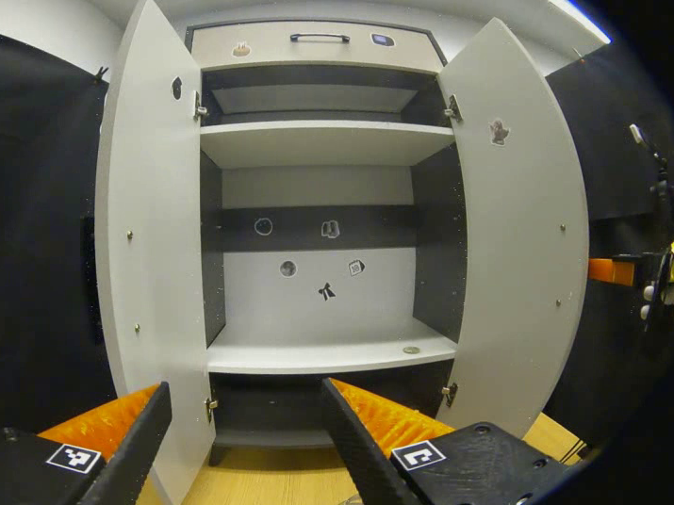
range to the surface at (x=336, y=225): 70.6 centimeters
depth at the surface at (x=55, y=88): 49.7 centimeters
the surface at (x=264, y=88) depth estimate: 52.6 centimeters
sensor-to-surface at (x=418, y=160) distance: 66.6 centimeters
the surface at (x=199, y=314) depth: 38.7 centimeters
